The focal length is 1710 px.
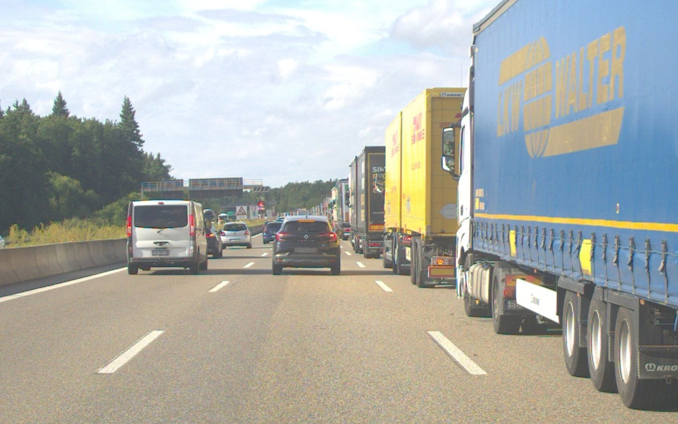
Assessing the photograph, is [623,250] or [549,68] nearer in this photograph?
[623,250]

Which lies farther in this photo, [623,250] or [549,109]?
[549,109]

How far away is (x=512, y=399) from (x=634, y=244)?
1865mm

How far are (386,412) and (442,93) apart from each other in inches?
798

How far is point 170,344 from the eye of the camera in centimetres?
2007

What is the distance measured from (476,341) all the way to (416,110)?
2189cm

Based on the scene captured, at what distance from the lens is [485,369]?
1686cm

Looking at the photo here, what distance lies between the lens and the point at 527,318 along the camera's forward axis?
69.7 ft

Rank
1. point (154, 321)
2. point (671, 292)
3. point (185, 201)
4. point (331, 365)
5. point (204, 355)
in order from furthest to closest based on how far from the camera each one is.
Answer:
point (185, 201), point (154, 321), point (204, 355), point (331, 365), point (671, 292)

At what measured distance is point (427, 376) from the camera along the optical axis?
16.2 metres

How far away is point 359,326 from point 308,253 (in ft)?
64.6

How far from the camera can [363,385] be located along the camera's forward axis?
15242mm

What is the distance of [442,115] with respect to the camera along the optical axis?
33236mm

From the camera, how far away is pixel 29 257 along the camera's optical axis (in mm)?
40356

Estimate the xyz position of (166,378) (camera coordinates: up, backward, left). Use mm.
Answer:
(-1544, -15914, 1614)

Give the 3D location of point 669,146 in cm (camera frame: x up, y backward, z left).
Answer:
(46, -1213, -233)

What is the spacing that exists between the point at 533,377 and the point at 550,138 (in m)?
3.02

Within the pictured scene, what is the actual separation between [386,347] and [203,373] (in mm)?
3598

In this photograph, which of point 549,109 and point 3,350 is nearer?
point 549,109

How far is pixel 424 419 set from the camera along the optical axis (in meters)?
12.9

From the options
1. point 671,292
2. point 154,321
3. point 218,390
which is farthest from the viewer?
point 154,321

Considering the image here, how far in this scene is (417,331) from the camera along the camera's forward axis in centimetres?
2236

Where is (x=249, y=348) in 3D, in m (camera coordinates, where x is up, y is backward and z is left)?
(-1.55, -19.54, 1.03)
